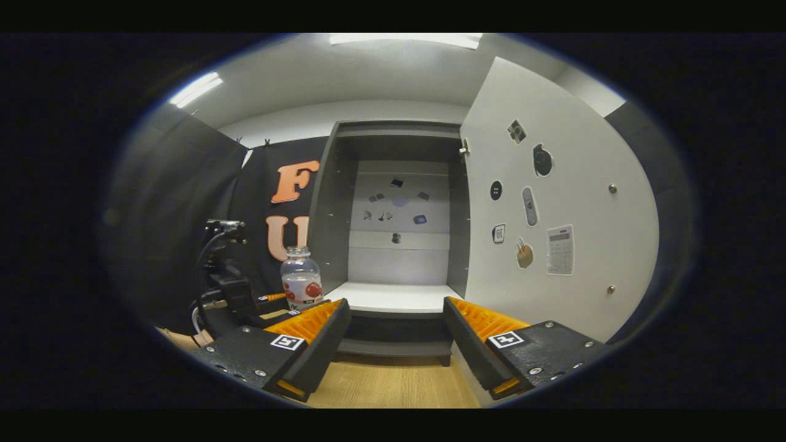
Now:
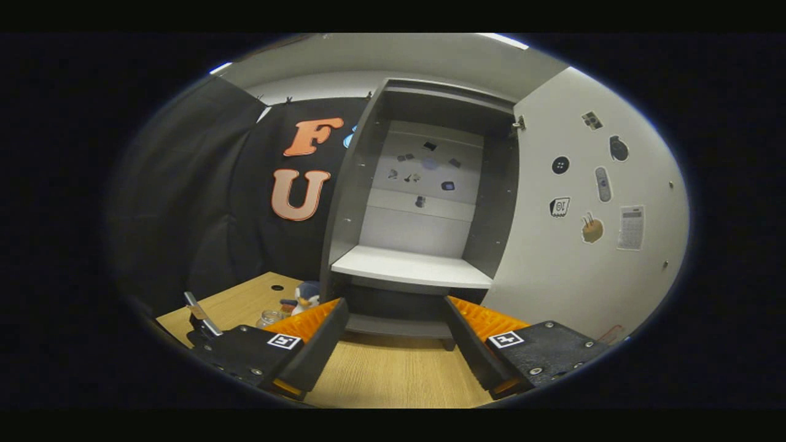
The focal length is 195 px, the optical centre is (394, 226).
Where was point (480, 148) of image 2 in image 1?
[446, 176]
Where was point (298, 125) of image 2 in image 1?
[280, 170]
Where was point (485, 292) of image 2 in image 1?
hidden
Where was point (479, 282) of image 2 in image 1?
hidden
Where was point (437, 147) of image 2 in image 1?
[404, 182]
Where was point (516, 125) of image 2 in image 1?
[462, 150]
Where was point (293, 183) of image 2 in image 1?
[284, 229]
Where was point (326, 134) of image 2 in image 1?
[306, 179]
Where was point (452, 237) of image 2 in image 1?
[432, 266]
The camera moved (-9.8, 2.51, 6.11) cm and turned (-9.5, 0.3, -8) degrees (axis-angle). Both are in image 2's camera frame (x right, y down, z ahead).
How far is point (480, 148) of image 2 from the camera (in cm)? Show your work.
In image 1: (446, 176)
Lens distortion: too large to triangulate
Estimated depth: about 75.0 cm
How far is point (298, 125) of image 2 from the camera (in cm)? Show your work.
In image 1: (280, 170)
Lens distortion: too large to triangulate
Estimated depth: about 95.6 cm
